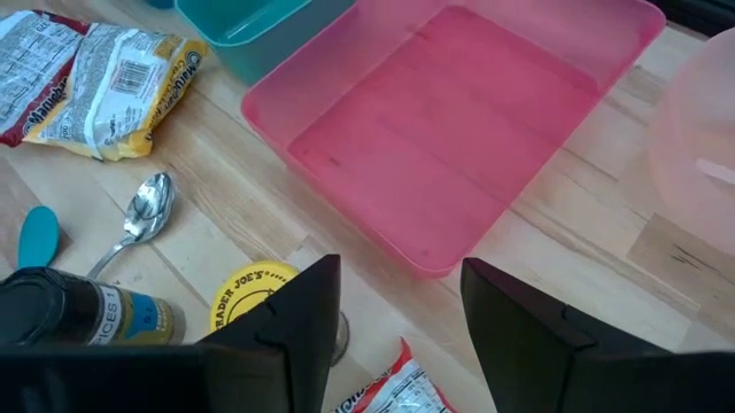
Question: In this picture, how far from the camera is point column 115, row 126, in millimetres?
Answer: About 300 millimetres.

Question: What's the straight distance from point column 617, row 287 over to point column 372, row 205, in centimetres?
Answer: Estimated: 18.0 centimetres.

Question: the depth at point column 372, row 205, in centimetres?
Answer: It's about 29.2 centimetres away.

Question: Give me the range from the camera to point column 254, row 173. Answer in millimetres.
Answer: The camera is 312 millimetres from point column 254, row 173.

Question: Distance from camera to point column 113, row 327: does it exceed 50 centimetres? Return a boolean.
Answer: false

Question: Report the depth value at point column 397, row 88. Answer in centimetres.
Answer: I'd estimate 33.4 centimetres.

